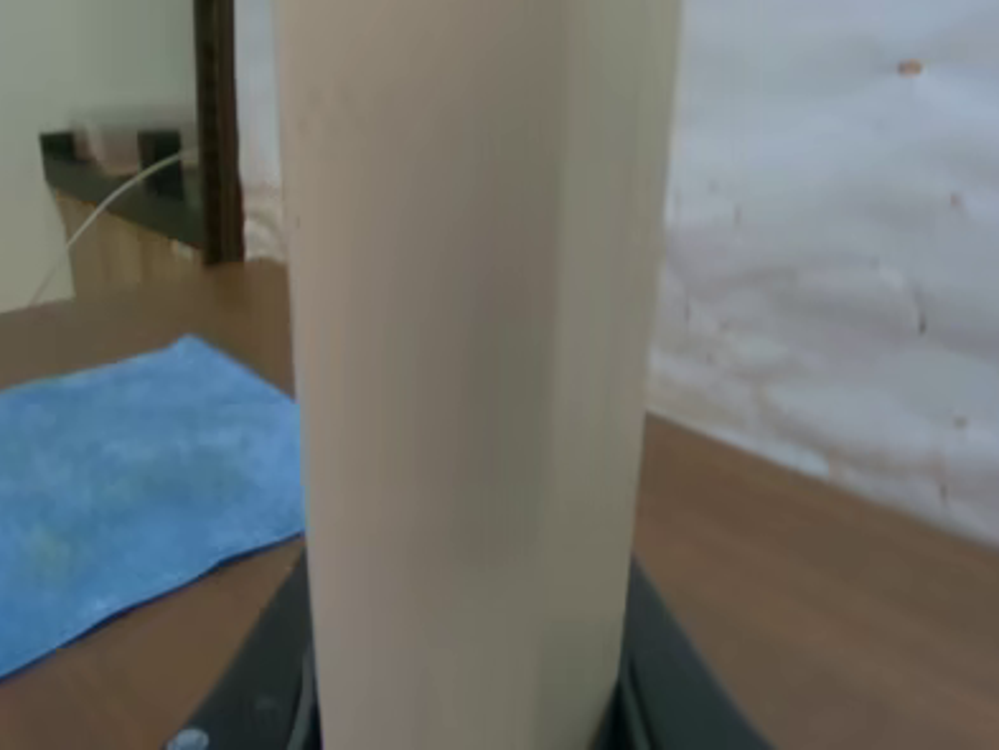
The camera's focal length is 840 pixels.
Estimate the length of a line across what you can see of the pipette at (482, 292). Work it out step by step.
Real size ≈ 2.8 cm
Endpoints: (291, 292), (654, 292)
Apparent size = 654 - 291 = 363 px
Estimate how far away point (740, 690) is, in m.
0.359
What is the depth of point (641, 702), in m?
0.074
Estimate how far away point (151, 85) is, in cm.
167.4
